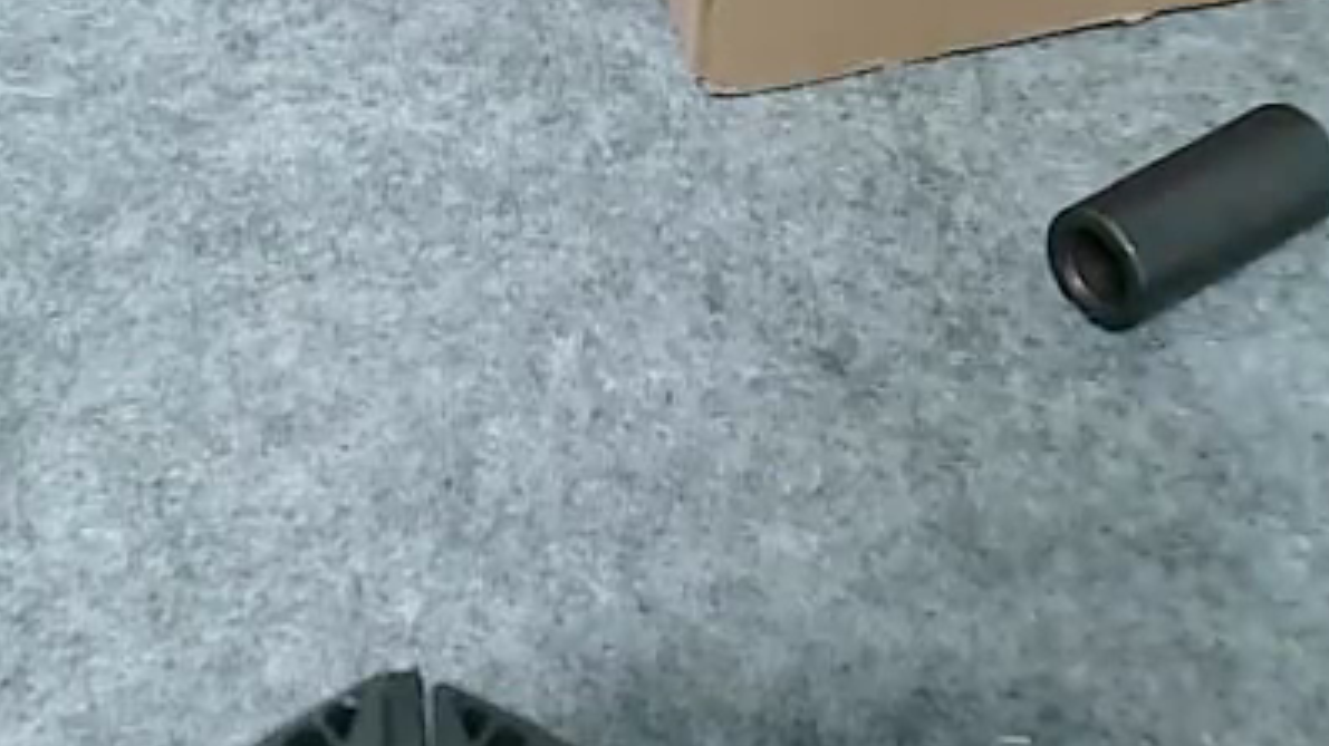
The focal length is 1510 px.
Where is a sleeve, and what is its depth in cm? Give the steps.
Location: (1193, 212)
Opposite edges: (1164, 158), (1228, 276)
Apparent size = √((1228 − 1164)² + (276 − 158)²) = 134 px
Physical size ≈ 1.7 cm
Depth = focal length × physical size / apparent size = 1510 × 1.7 / 134 = 19.2 cm
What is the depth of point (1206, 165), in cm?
19.8
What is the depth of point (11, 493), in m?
0.203
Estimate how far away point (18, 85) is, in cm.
23.6
